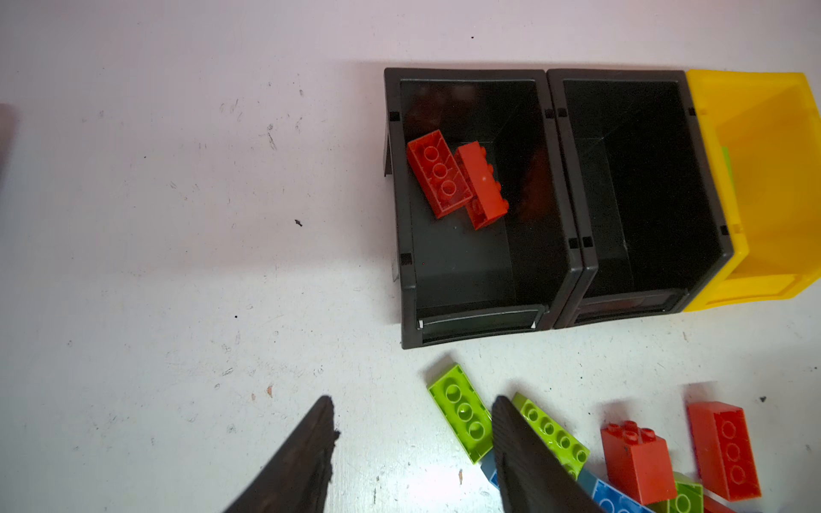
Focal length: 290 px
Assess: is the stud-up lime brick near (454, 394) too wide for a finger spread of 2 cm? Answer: Yes
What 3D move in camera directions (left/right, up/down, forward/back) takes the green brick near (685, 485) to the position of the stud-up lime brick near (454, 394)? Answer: Left: 18.7 cm; up: 6.9 cm; forward: 0.2 cm
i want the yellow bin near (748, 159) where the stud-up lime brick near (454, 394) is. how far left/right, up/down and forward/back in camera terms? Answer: Left: 29.2 cm; down: 19.3 cm; back: 4.4 cm
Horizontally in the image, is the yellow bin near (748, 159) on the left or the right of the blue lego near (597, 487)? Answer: Right
